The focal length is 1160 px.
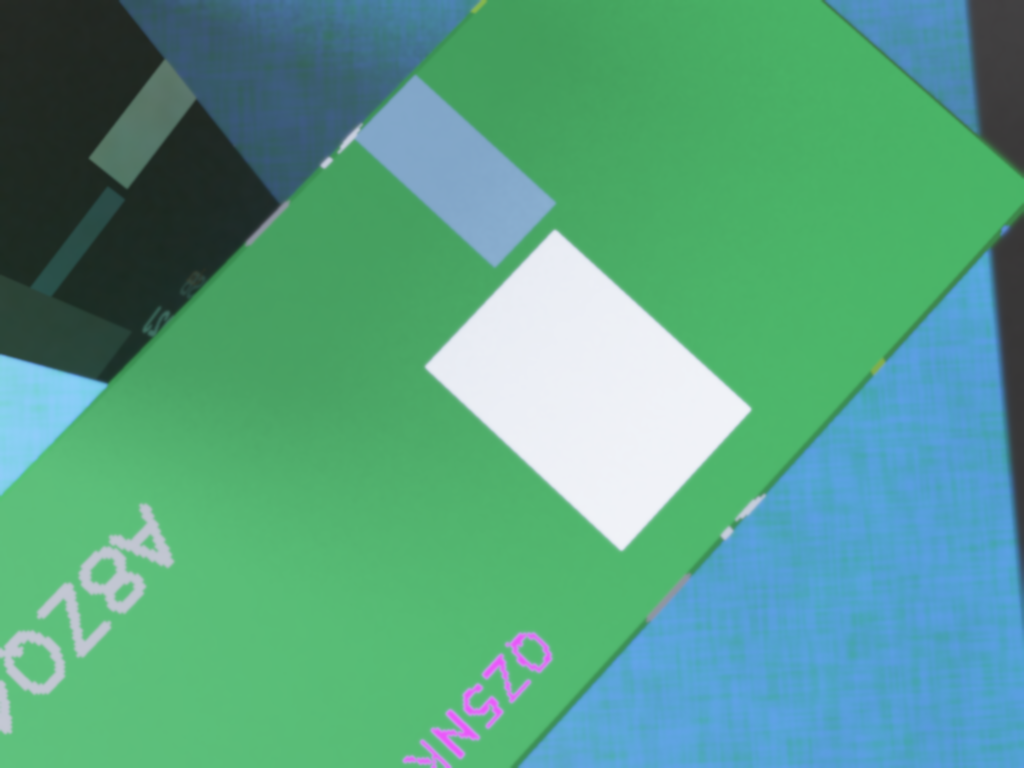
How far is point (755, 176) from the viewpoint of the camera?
13.1 centimetres

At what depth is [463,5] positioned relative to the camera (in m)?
0.356

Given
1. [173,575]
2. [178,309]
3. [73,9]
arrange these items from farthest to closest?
[178,309] > [73,9] > [173,575]

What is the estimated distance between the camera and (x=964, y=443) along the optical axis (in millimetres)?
344

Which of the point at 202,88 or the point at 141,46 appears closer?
the point at 141,46

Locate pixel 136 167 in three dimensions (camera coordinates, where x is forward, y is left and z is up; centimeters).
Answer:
(22.1, 7.2, 4.1)

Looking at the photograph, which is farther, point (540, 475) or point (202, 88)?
point (202, 88)

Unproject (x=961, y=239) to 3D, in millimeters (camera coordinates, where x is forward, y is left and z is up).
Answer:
(130, -50, 16)

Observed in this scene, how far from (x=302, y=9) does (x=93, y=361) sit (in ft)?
0.485

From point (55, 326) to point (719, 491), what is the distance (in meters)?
0.158

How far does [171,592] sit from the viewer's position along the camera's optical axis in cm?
12.6

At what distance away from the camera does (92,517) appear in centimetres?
12.7

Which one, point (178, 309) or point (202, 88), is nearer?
point (178, 309)

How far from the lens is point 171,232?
0.255 metres

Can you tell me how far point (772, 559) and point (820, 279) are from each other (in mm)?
224

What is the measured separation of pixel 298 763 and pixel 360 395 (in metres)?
0.040

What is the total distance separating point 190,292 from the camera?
0.949ft

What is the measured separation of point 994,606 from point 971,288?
0.094 metres

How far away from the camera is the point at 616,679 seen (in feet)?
1.106

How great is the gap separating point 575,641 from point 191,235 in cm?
17.4

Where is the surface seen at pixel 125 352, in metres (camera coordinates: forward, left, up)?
(0.276, 0.092, 0.008)

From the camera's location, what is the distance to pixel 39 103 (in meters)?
0.179

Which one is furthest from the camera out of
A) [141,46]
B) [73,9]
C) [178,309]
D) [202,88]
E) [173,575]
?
[202,88]
